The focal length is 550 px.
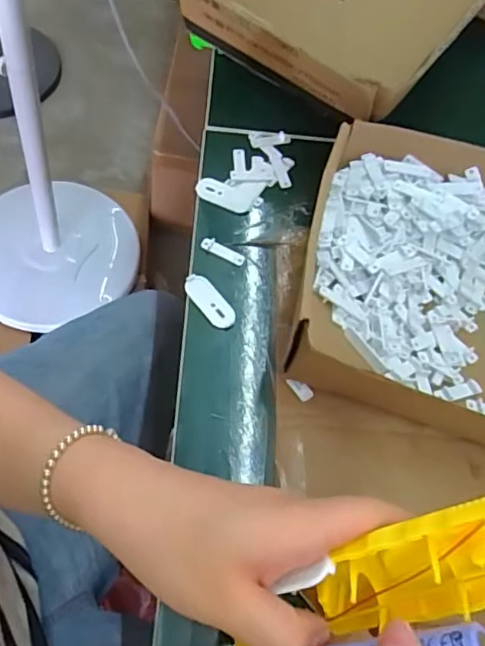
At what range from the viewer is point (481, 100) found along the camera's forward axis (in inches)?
25.26

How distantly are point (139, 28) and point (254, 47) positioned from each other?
3.555 feet

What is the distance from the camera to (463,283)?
0.435m

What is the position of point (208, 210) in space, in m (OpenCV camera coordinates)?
(-0.031, -0.097, 0.463)

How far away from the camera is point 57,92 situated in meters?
1.415

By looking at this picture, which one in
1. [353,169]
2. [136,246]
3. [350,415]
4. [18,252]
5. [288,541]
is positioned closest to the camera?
[288,541]

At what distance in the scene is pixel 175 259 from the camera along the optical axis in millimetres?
1358

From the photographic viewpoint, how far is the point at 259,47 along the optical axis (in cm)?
45.4

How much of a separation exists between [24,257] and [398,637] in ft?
3.273

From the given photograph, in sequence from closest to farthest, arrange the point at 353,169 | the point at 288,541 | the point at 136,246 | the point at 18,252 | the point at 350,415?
1. the point at 288,541
2. the point at 350,415
3. the point at 353,169
4. the point at 18,252
5. the point at 136,246

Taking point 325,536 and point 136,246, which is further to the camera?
point 136,246

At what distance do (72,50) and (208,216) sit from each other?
1360 millimetres

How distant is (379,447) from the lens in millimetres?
391

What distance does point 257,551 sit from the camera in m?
0.234

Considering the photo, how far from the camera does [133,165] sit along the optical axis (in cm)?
136.1

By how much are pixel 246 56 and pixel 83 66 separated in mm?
1242

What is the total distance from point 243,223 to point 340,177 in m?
0.085

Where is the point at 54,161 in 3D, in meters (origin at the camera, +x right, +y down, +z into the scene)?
(-0.485, -0.420, 1.343)

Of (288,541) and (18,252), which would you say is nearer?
(288,541)

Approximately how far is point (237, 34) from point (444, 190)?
21.5cm

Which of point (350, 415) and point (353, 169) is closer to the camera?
point (350, 415)

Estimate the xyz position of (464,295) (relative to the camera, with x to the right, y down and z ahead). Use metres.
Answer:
(0.164, -0.022, 0.429)

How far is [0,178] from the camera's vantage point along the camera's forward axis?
52.00 inches
